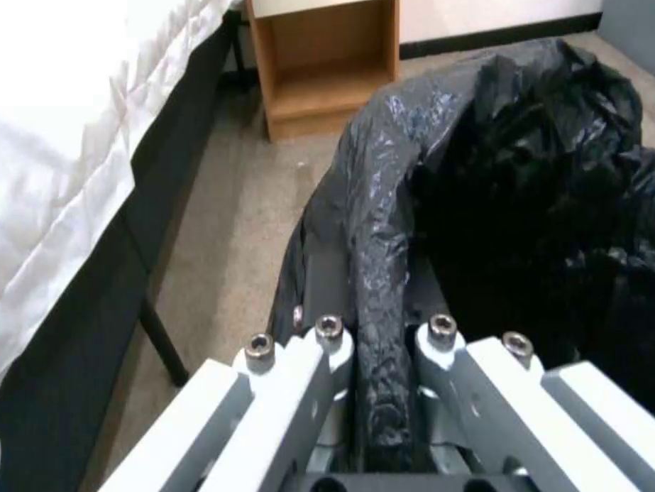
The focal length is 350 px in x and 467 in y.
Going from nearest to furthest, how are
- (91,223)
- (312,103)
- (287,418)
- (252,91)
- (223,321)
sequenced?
(287,418) < (91,223) < (223,321) < (312,103) < (252,91)

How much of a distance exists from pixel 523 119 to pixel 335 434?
0.400 ft

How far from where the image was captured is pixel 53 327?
307mm

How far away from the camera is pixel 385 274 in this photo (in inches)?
3.77

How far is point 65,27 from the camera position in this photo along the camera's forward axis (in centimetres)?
30.2

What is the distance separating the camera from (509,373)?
7.2cm

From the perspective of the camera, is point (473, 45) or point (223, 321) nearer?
point (223, 321)

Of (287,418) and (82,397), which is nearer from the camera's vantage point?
(287,418)

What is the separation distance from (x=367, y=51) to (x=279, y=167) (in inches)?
20.12

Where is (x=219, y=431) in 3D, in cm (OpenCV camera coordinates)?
(-2.3, 3.0, 7.4)

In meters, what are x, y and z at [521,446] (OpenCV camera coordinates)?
(0.036, 0.028, 0.064)

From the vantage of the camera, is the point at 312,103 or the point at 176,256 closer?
the point at 176,256

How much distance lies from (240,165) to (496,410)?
1024 mm

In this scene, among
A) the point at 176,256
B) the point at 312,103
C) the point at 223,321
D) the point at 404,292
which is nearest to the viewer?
the point at 404,292

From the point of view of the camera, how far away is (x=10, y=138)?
0.23m

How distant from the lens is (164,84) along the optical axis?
1.653 feet

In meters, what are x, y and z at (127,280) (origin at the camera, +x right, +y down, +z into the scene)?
(-0.256, 0.033, 0.442)

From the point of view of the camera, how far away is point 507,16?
1.29 m

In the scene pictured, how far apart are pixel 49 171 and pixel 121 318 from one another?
0.20 meters

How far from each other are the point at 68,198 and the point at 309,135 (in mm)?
850

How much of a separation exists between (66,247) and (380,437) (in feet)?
1.02

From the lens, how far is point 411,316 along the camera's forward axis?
0.10 m

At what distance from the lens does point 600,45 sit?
123.9 centimetres
